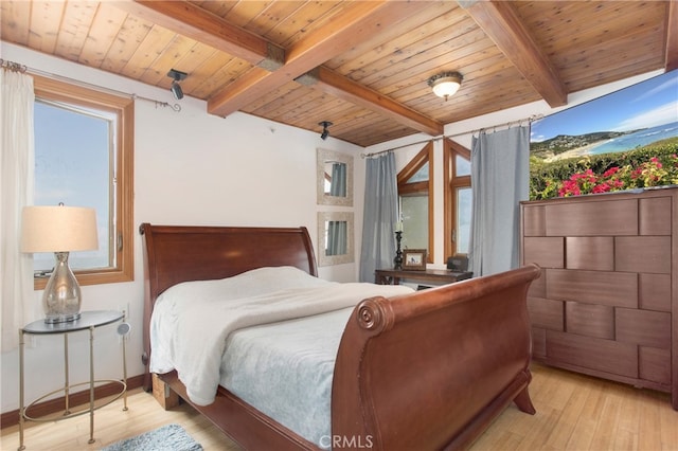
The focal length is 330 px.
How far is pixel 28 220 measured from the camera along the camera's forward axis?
201cm

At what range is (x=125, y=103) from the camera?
9.02 ft

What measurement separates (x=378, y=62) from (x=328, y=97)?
0.77 m

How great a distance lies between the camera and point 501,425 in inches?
83.3

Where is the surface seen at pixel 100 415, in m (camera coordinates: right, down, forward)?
(-1.67, 1.33, 2.31)

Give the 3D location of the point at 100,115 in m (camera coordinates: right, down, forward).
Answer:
(-1.97, -0.91, 2.73)

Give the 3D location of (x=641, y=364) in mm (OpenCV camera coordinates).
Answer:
(2179, 1004, 2385)

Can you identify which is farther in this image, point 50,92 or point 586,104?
point 586,104

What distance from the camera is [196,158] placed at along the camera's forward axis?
3178 mm

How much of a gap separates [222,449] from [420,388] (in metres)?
1.34

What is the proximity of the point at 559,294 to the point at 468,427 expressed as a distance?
5.62 ft

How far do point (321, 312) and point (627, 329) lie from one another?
2265 mm

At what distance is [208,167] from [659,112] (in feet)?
12.3

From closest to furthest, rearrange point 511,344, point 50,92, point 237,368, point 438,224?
point 237,368 → point 511,344 → point 50,92 → point 438,224

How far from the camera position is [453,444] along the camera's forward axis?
1.50 meters

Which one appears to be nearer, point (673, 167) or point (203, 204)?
point (673, 167)

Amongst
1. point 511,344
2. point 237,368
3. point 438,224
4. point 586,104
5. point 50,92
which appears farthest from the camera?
point 438,224

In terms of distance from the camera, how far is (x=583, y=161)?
2.91 metres

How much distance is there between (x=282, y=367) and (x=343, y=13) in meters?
1.96

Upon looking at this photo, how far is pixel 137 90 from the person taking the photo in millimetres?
2828

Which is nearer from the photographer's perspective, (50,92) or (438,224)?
(50,92)

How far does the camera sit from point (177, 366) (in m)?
2.04

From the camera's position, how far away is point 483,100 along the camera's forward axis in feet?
10.8
